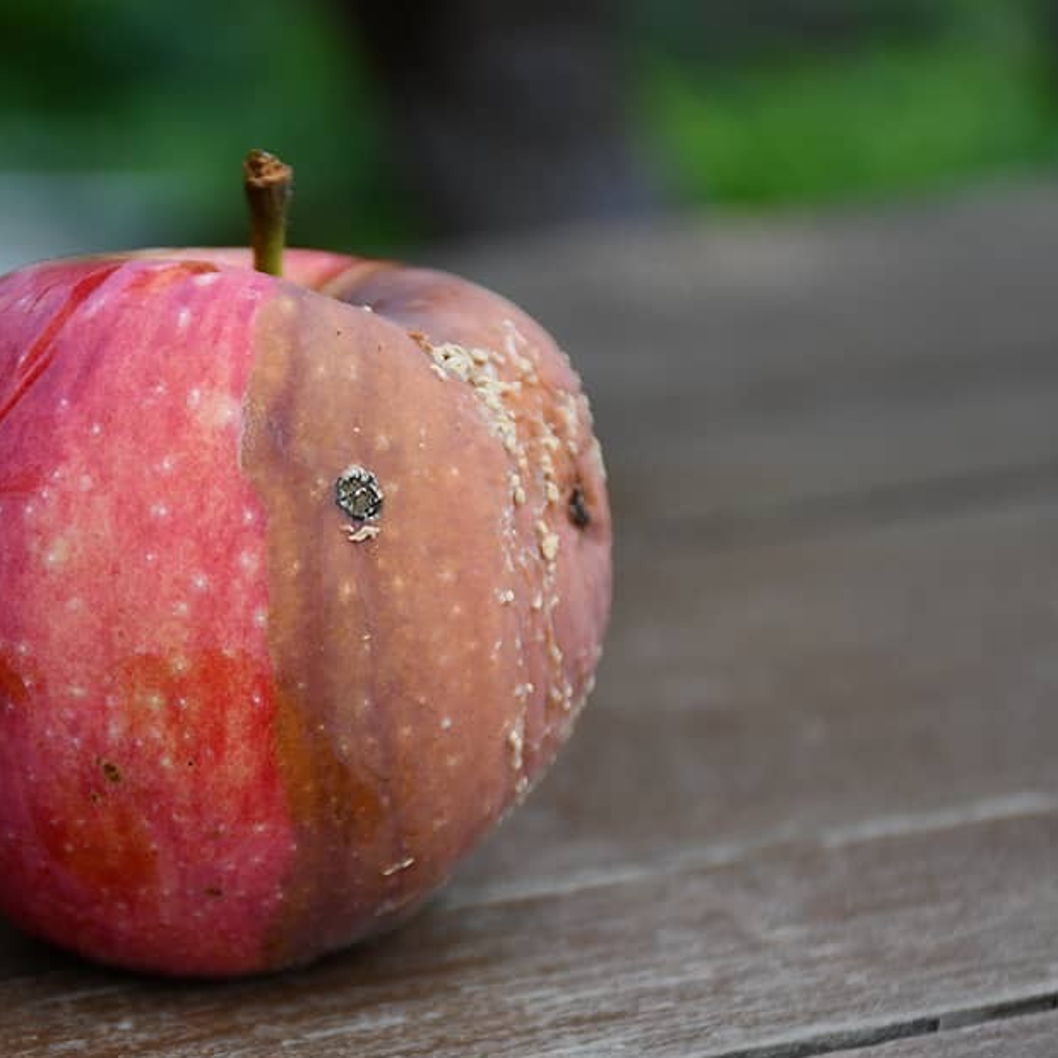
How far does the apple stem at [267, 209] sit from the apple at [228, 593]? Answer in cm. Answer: 4.2 centimetres
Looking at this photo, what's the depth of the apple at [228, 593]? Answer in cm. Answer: 31.6 centimetres
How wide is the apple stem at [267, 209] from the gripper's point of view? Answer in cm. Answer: 0.4 centimetres
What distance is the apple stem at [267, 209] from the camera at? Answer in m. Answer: 0.335 metres
